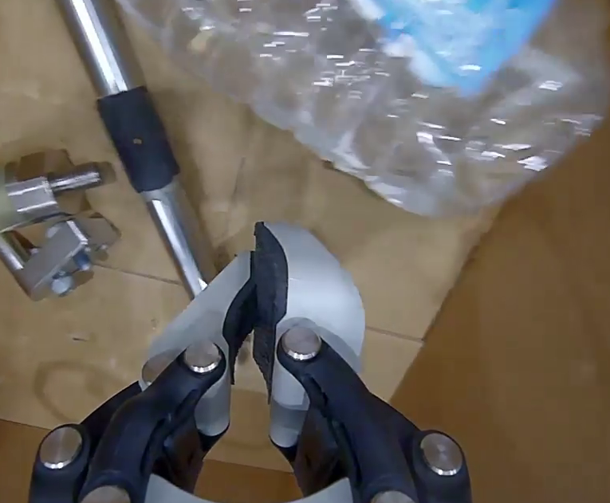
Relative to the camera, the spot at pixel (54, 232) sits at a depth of 13.5 cm.
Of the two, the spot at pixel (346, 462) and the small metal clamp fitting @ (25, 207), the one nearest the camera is the spot at pixel (346, 462).
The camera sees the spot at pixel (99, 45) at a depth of 11.5 cm.
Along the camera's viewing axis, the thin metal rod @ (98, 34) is 11.4 cm out.
